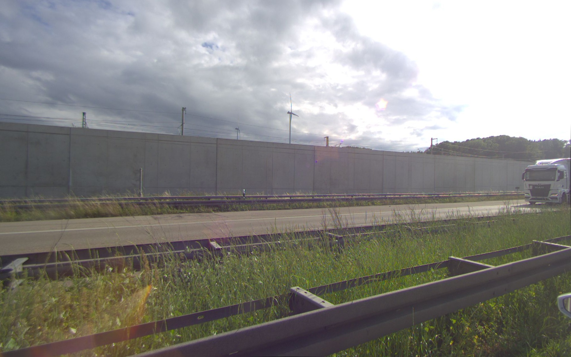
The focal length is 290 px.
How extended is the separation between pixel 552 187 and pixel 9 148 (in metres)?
41.9

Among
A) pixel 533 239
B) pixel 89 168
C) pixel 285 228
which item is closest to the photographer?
pixel 533 239

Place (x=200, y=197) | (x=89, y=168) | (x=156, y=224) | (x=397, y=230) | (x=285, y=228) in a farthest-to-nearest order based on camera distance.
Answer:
(x=89, y=168)
(x=200, y=197)
(x=156, y=224)
(x=285, y=228)
(x=397, y=230)

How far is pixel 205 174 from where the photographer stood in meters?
24.2

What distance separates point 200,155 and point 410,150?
26.4 meters

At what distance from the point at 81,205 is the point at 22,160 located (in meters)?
7.42

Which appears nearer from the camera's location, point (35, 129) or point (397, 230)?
point (397, 230)

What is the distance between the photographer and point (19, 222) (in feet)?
37.9

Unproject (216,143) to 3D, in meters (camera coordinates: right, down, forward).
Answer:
(-5.98, -3.00, 24.65)

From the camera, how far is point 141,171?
21.8 m

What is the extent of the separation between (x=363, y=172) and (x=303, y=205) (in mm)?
14266

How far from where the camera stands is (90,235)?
27.7 feet

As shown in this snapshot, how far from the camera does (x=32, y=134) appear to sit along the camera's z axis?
18.6 meters

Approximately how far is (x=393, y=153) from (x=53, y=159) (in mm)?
32916

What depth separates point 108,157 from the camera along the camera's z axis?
20728 mm

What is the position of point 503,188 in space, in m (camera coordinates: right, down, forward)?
(30.58, 1.02, 41.44)

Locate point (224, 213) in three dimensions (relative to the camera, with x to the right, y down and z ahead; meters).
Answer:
(-3.29, 1.65, 15.17)

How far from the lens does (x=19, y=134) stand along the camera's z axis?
60.1 ft

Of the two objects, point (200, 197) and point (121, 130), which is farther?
point (121, 130)

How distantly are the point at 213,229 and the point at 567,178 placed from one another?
108 feet

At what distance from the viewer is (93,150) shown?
2028cm

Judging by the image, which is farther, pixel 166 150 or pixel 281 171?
pixel 281 171

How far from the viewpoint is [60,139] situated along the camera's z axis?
1937 centimetres
